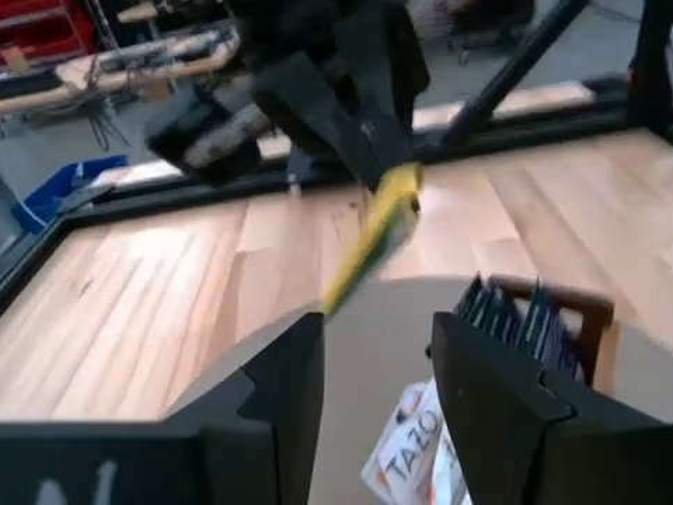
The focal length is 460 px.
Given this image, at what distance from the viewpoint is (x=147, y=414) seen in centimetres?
33.0

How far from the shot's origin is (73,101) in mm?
1776

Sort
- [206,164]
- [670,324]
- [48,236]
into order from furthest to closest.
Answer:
[48,236]
[670,324]
[206,164]

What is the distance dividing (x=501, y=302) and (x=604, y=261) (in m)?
0.17

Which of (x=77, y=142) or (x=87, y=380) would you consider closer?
(x=87, y=380)

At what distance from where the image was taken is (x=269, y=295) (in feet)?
1.36

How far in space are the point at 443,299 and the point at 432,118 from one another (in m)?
0.34

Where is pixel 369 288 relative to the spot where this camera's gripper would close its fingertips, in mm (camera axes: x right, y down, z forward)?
(18, 11, 282)

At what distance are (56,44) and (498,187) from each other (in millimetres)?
4317

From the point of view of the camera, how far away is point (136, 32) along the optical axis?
3.48 metres

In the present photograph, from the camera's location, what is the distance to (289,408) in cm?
6.5

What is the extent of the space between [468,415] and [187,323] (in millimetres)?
360

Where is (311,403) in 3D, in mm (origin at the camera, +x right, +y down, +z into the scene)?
(-5, 28, 85)

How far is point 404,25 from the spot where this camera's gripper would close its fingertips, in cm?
13.6

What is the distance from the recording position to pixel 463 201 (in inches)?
18.77

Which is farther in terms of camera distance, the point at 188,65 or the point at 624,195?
the point at 188,65

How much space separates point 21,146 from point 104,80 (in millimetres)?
2325

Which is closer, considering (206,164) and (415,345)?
(206,164)

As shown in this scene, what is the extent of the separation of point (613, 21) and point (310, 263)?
3.77 meters

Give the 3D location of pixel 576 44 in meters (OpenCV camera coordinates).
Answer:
(1.572, -1.361, 2.947)

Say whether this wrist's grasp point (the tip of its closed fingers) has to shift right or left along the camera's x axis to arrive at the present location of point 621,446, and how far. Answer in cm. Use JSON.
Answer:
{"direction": "right", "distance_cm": 1.9}

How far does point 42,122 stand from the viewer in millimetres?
3684

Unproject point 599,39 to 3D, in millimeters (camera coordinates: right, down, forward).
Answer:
(1715, -1386, 2938)

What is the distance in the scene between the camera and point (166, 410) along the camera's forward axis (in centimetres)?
33.0

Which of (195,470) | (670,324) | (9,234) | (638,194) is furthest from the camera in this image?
(9,234)

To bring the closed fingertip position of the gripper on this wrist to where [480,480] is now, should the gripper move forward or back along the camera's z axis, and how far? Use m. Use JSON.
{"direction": "back", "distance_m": 0.030}

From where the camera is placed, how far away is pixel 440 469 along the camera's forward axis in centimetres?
18.5
